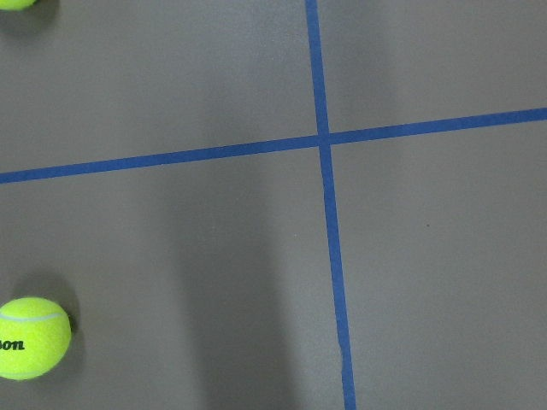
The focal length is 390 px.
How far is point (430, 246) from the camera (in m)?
0.343
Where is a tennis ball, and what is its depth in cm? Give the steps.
Location: (35, 325)
Edge pixels: (35, 297), (35, 377)
Apparent span = 377 - 297 = 80 px
True span: about 6.5 cm
Distance from the camera = focal length * true span / apparent span = 390 * 6.5 / 80 = 31.7 cm
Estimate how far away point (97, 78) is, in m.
0.368
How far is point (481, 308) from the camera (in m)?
0.341
